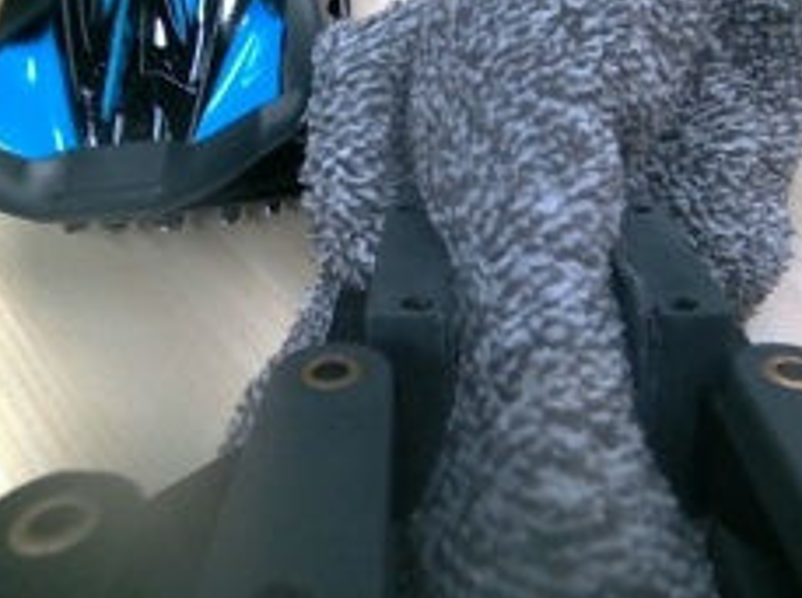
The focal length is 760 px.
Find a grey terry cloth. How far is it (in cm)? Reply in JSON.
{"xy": [597, 75], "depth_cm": 7.6}
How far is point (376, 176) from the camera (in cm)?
9.5
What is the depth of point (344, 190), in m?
0.097
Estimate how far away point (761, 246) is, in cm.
9.7
